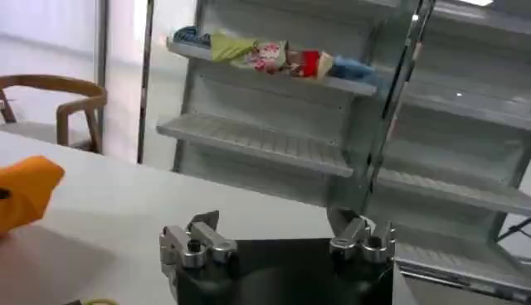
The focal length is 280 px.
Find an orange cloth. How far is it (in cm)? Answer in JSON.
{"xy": [30, 178], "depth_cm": 31.8}
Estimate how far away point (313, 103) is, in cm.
148.5
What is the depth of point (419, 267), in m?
1.22
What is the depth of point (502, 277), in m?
1.28
